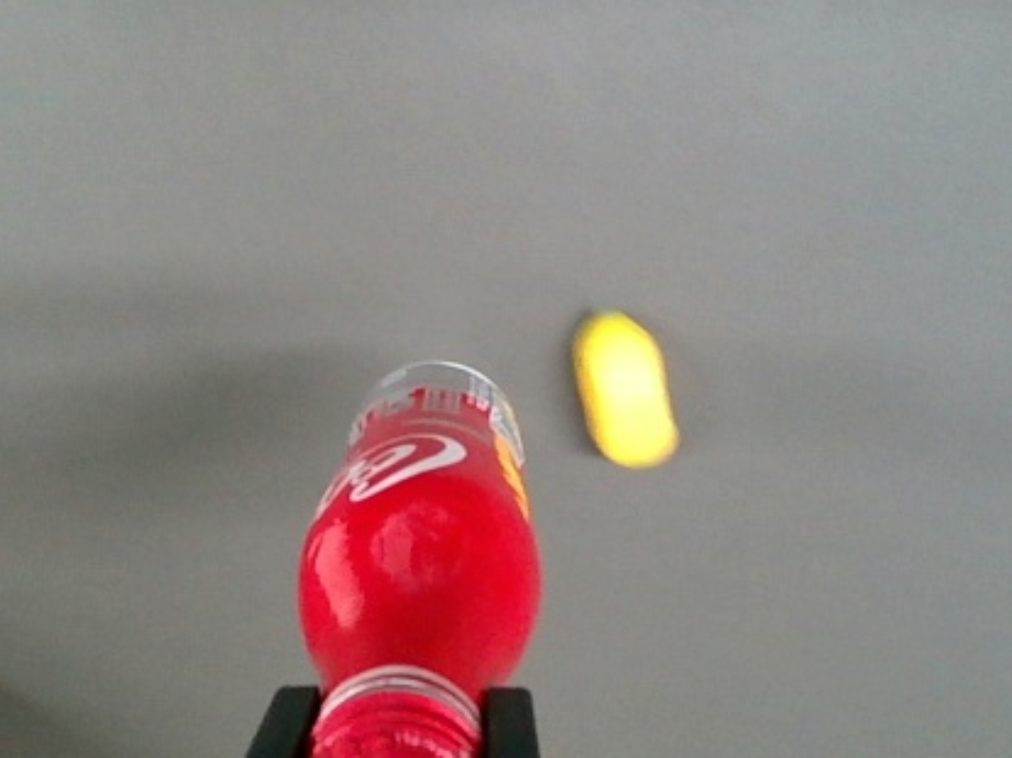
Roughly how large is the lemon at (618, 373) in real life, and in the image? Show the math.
Actual size ≈ 8.7 cm
Opposite edges: (606, 311), (637, 467)
Apparent size = √((637 - 606)² + (467 - 311)²) = 159 px
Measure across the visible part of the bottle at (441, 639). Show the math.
Actual size ≈ 4.2 cm
Opposite edges: (304, 639), (529, 639)
Apparent size = 529 - 304 = 225 px
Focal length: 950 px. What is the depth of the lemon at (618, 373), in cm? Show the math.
Depth = focal length · actual size / apparent size = 950 · 8.7 / 159 = 52.0 cm
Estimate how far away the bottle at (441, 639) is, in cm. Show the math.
Depth = focal length · actual size / apparent size = 950 · 4.2 / 225 = 17.7 cm
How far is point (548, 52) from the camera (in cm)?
47.5
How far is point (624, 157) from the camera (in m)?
0.496
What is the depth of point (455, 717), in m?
0.132
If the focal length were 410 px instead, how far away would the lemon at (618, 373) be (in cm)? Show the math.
Depth = focal length · actual size / apparent size = 410 · 8.7 / 159 = 22.4 cm
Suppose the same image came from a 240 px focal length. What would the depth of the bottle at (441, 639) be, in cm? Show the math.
Depth = focal length · actual size / apparent size = 240 · 4.2 / 225 = 4.5 cm
